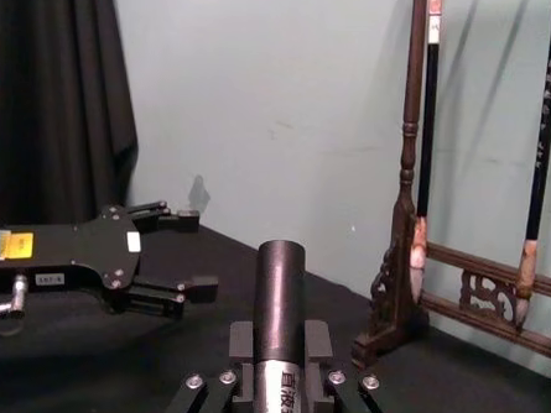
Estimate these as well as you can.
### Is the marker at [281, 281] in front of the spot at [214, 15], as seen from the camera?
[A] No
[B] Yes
[B] Yes

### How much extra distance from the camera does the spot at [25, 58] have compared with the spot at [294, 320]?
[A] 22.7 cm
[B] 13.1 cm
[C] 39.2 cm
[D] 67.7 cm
[D] 67.7 cm

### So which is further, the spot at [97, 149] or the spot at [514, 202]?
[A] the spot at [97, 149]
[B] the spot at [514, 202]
[A] the spot at [97, 149]

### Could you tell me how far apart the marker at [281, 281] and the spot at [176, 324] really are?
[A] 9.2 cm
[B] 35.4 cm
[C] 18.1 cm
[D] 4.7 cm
[B] 35.4 cm

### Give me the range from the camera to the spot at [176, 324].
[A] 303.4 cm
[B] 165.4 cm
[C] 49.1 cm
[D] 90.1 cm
[C] 49.1 cm

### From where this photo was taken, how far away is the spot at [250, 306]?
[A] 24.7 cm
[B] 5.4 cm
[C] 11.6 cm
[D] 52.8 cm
[D] 52.8 cm

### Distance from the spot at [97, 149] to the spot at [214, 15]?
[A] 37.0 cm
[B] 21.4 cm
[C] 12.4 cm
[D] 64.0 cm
[A] 37.0 cm

